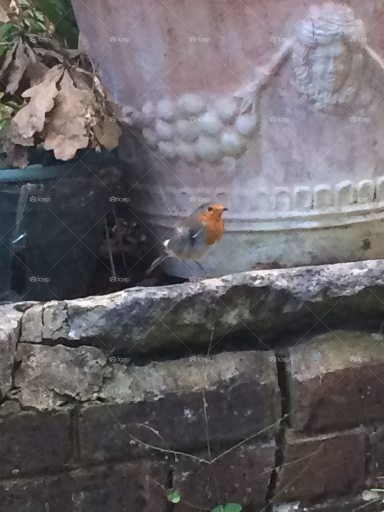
- What depth would a depth sensor at the camera report for the robin seen at column 194, row 234? Answer in a sentence.
- The depth is 0.971 meters.
- Give your best guess for how wide the robin seen at column 194, row 234 is. Answer in a sentence.
- I'd say 0.049 meters.
- Distance of the dried oak leaf seen at column 67, row 121 from the lens? Tell me briefly.
- Somewhere near 0.984 meters.
- The dried oak leaf seen at column 67, row 121, length end to end? Tell me briefly.
- 0.107 meters or so.
